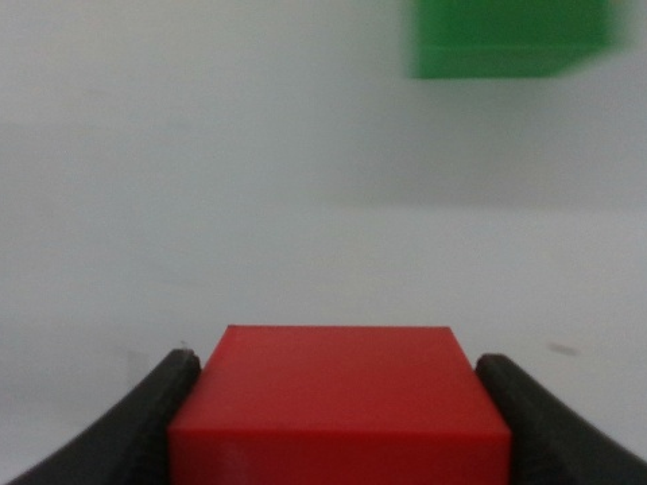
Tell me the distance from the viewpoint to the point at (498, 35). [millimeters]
about 164 millimeters
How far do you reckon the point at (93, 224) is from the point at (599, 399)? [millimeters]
about 186 millimeters
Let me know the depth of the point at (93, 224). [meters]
about 0.210 meters
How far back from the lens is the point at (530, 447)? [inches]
about 3.6 inches
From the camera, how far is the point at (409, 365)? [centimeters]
about 15.6 centimeters
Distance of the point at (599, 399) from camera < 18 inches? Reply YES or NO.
YES
